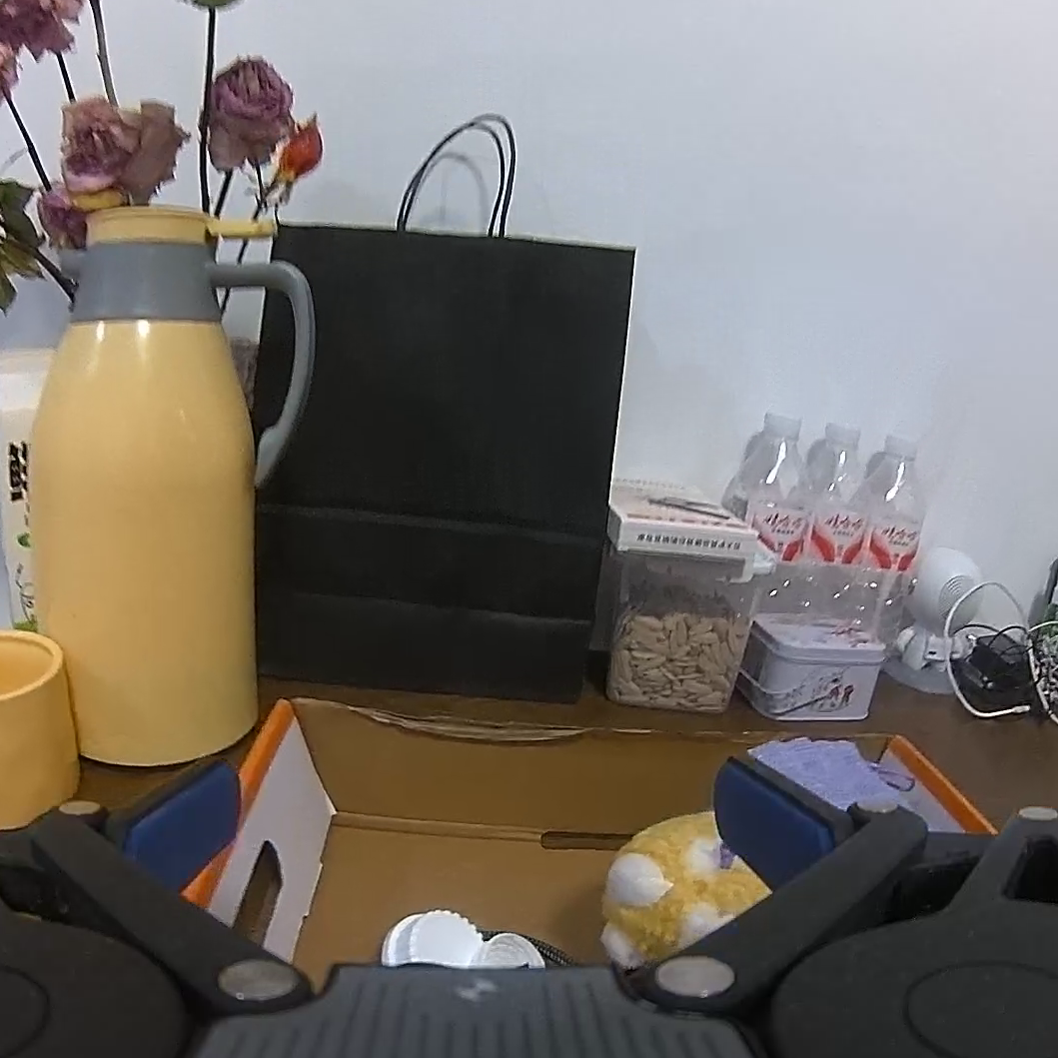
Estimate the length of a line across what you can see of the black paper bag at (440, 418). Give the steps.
Physical size: about 32.6 cm
Edges: (419, 692), (455, 234)
Apparent size = sqrt((455 - 419)^2 + (692 - 234)^2) = 459 px
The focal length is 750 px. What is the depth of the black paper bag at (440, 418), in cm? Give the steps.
Distance from the camera = focal length * physical size / apparent size = 750 * 32.6 / 459 = 53.3 cm
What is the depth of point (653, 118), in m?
0.53
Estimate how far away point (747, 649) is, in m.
0.57
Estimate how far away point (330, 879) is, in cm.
32.7
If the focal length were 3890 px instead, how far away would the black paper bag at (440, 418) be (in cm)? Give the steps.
Distance from the camera = focal length * physical size / apparent size = 3890 * 32.6 / 459 = 276.3 cm
